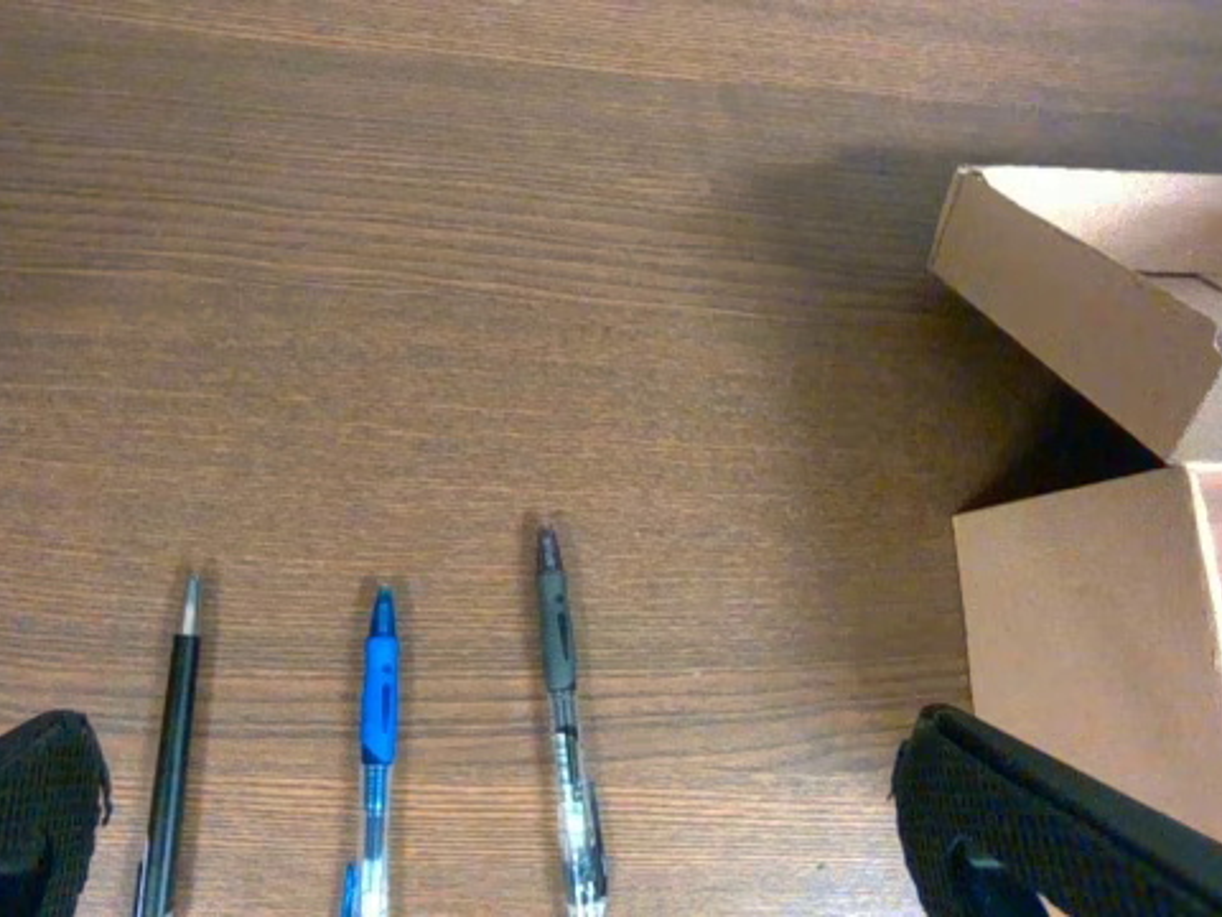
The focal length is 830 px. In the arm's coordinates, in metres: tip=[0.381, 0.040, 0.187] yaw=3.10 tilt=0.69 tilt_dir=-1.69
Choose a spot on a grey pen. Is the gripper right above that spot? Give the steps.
Grey pen: at (579, 801)
Where the gripper would land: (469, 685)
Offset right in the picture ≈ 0.038 m
Offset up in the picture ≈ -0.037 m
Picture right, in the arm's axes = (cos(yaw), sin(yaw)) = (cos(3.10), sin(3.10)) = (-0.999, 0.042)
Picture up, in the arm's axes = (-sin(yaw), cos(yaw)) = (-0.042, -0.999)
Move = offset right × picture right + offset up × picture up = 0.038 × (-0.999, 0.042) + (-0.037) × (-0.042, -0.999) = (-0.036, 0.039) m
Target = tip + move = (0.381, 0.040) + (-0.036, 0.039) = (0.345, 0.079) m
Length of the move = √((-0.036)² + 0.039²) = 0.053 m
Lined up (within 0.02 m)? 0.053 ≥ 0.02, so no
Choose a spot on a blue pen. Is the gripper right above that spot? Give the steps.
Blue pen: at (383, 645)
Where the gripper would land: (469, 685)
Offset right in the picture ≈ -0.030 m
Offset up in the picture ≈ 0.013 m
Picture right, in the arm's axes = (cos(yaw), sin(yaw)) = (cos(3.10), sin(3.10)) = (-0.999, 0.042)
Picture up, in the arm's axes = (-sin(yaw), cos(yaw)) = (-0.042, -0.999)
Move = offset right × picture right + offset up × picture up = -0.030 × (-0.999, 0.042) + 0.013 × (-0.042, -0.999) = (0.029, -0.014) m
Target = tip + move = (0.381, 0.040) + (0.029, -0.014) = (0.410, 0.026) m
Length of the move = √(0.029² + (-0.014)²) = 0.032 m
Lined up (within 0.02 m)? 0.032 ≥ 0.02, so no
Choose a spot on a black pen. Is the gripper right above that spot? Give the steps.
Black pen: at (156, 874)
Where the gripper would land: (469, 685)
Offset right in the picture ≈ -0.099 m
Offset up in the picture ≈ -0.060 m
Picture right, in the arm's axes = (cos(yaw), sin(yaw)) = (cos(3.10), sin(3.10)) = (-0.999, 0.042)
Picture up, in the arm's axes = (-sin(yaw), cos(yaw)) = (-0.042, -0.999)
Move = offset right × picture right + offset up × picture up = -0.099 × (-0.999, 0.042) + (-0.060) × (-0.042, -0.999) = (0.101, 0.056) m
Target = tip + move = (0.381, 0.040) + (0.101, 0.056) = (0.482, 0.096) m
Length of the move = √(0.101² + 0.056²) = 0.115 m
Lined up (within 0.02 m)? 0.115 ≥ 0.02, so no
